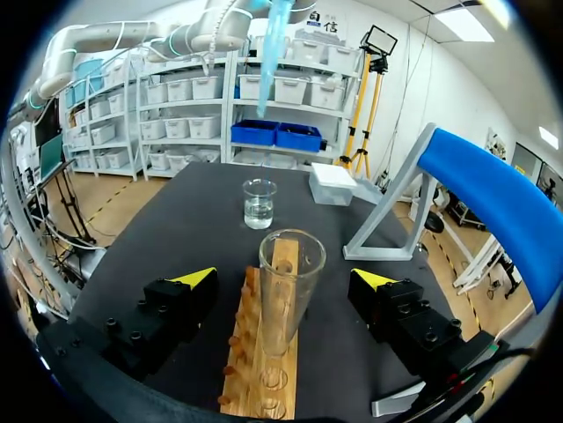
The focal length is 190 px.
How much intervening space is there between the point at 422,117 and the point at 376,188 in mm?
2435

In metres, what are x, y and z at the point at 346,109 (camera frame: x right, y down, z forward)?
(0.675, -1.066, 1.792)

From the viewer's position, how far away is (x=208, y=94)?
1.462 metres

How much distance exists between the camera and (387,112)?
189.8 centimetres

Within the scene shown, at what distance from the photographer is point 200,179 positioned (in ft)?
1.703

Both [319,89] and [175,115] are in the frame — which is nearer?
[319,89]

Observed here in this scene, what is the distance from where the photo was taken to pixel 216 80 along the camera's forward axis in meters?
1.399

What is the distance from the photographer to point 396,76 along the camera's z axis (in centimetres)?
161.3

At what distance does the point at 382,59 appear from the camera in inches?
46.06

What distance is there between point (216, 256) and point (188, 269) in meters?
0.056

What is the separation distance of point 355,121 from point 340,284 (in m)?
1.547

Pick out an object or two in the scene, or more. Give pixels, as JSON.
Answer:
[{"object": "test tube", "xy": [288, 292]}]

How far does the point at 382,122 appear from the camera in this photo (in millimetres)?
1973

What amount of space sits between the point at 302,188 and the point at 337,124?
184.5 centimetres

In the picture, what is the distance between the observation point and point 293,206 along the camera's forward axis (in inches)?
17.88

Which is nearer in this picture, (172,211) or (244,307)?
(244,307)

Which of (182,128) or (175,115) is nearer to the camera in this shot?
(182,128)

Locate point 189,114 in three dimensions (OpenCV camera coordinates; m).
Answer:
(-1.220, -1.165, 1.932)
